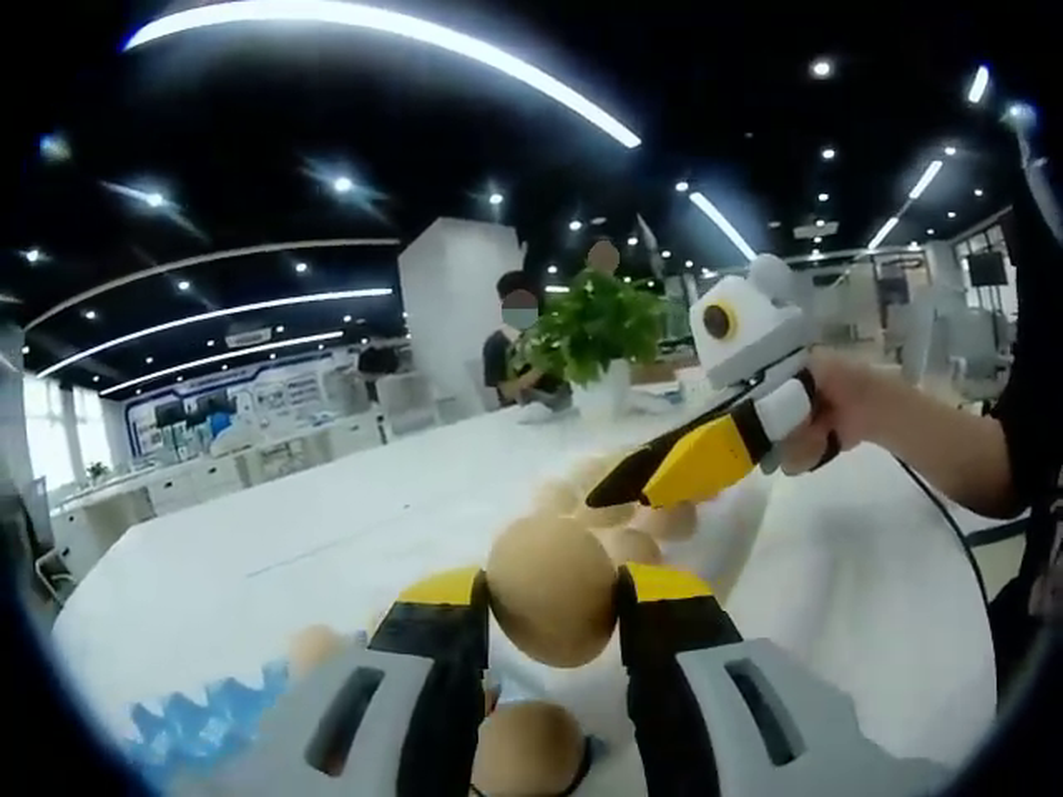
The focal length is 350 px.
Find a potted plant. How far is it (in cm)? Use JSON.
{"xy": [600, 327], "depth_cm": 68.4}
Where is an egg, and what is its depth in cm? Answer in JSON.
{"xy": [552, 576], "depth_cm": 9.4}
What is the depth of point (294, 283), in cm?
373.9
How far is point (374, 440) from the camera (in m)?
2.482
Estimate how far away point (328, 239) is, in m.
3.098
